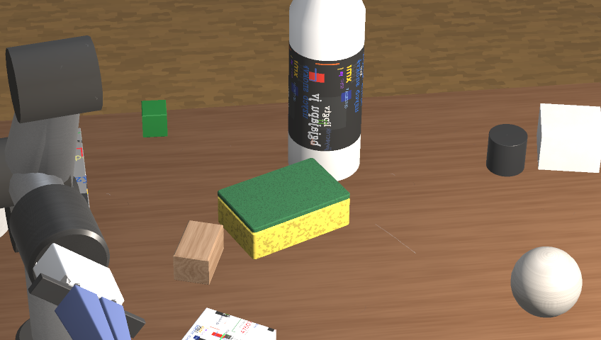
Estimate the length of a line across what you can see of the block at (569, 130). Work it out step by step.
True size ≈ 7.3 cm
Edges: (567, 171), (571, 105)
Apparent size = √((571 - 567)² + (171 - 105)²) = 66 px
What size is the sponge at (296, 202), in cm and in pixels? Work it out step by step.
True size ≈ 12.5 cm
Edges: (225, 229), (342, 186)
Apparent size = √((342 - 225)² + (229 - 186)²) = 125 px
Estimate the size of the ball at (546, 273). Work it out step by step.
True size ≈ 6.6 cm
Edges: (546, 246), (546, 317)
Apparent size = 317 - 246 = 71 px
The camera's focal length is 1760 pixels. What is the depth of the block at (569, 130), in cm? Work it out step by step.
Distance = focal length × true size / apparent size = 1760 × 7.3 / 66 = 194.7 cm
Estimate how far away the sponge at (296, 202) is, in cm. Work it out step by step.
Distance = focal length × true size / apparent size = 1760 × 12.5 / 125 = 176.0 cm
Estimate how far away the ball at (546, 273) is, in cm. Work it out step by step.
Distance = focal length × true size / apparent size = 1760 × 6.6 / 71 = 163.6 cm
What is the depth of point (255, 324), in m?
1.602
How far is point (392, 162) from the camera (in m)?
1.855
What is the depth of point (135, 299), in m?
1.672
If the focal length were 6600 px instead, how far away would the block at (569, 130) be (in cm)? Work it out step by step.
Distance = focal length × true size / apparent size = 6600 × 7.3 / 66 = 730.0 cm
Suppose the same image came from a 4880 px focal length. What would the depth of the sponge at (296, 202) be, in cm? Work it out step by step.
Distance = focal length × true size / apparent size = 4880 × 12.5 / 125 = 488.0 cm
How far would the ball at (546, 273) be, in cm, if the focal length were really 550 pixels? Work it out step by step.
Distance = focal length × true size / apparent size = 550 × 6.6 / 71 = 51.1 cm
